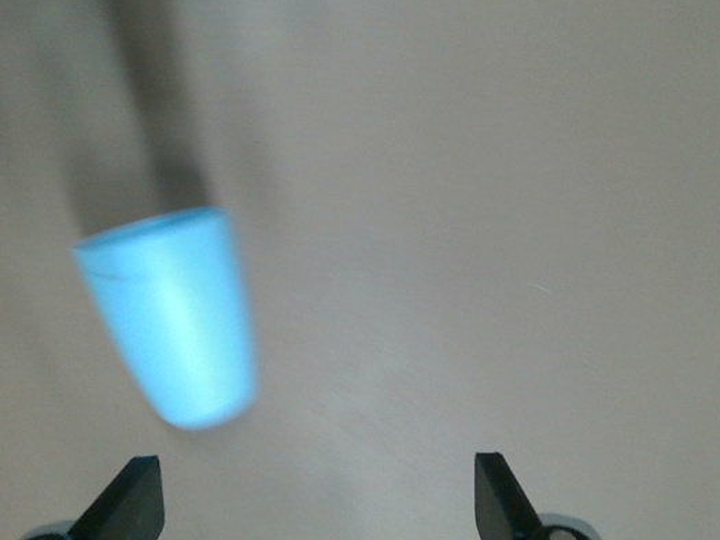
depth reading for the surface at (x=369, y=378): 13.5 inches.
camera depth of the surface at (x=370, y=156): 12.9 inches.
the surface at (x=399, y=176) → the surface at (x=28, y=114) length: 8.4 inches.
